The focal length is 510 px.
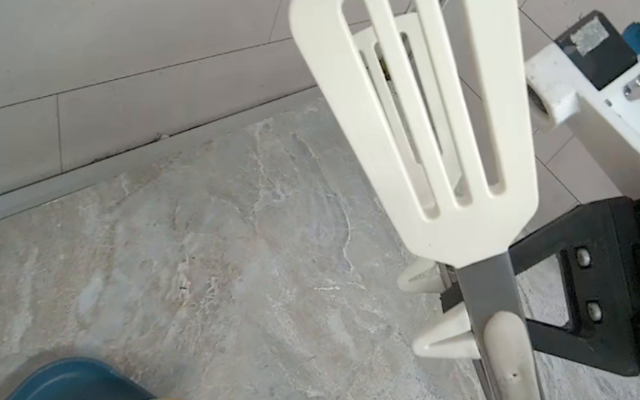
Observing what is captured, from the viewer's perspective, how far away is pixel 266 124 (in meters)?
0.58

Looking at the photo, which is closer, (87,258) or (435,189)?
(435,189)

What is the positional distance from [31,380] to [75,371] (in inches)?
1.04

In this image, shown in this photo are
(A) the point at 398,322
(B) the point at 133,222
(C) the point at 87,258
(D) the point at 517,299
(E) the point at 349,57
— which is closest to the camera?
(E) the point at 349,57

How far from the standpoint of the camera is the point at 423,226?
14.8 centimetres

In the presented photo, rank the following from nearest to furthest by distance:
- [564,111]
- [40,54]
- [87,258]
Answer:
[564,111], [40,54], [87,258]

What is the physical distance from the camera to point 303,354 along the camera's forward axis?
446 mm

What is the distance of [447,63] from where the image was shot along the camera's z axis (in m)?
0.13

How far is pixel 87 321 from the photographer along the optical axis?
1.331 feet

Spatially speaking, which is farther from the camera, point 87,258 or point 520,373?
point 87,258

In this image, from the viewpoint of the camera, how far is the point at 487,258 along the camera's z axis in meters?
0.15

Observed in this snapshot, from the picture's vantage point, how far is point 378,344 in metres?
0.47

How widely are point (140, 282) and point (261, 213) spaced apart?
0.13m

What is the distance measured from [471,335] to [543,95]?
0.11 metres

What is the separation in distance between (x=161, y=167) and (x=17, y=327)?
17.1cm

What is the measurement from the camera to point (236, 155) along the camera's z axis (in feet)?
1.76

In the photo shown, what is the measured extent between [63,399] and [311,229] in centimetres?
24.3

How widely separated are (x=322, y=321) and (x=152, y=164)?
0.21 m

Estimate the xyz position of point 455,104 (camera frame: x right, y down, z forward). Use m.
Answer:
(0.036, -0.024, 0.131)

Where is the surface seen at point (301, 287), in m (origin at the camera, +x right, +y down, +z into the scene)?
(-0.015, 0.076, 0.479)

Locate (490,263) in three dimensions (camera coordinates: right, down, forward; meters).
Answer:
(0.053, 0.019, 0.154)

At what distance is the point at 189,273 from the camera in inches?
17.80

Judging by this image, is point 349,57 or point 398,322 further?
point 398,322
